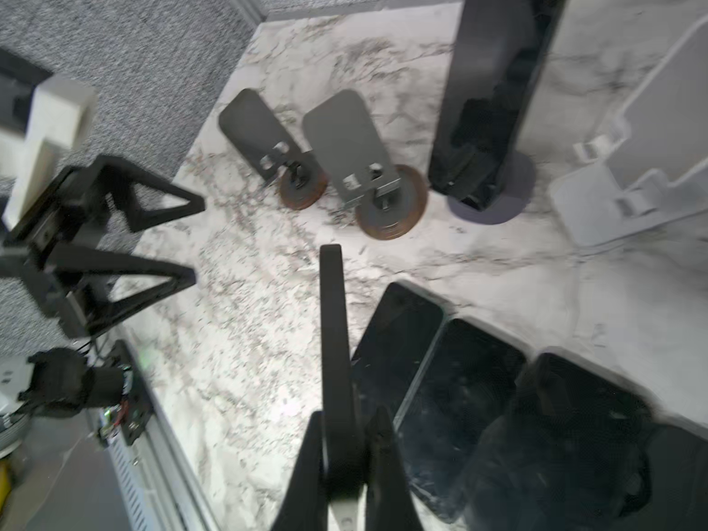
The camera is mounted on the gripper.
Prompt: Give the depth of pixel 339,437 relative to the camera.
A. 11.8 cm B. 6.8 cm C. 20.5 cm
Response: B

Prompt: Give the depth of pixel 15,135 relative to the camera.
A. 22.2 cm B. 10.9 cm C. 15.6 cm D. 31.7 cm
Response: C

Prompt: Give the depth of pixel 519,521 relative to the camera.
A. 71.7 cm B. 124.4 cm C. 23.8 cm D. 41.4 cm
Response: C

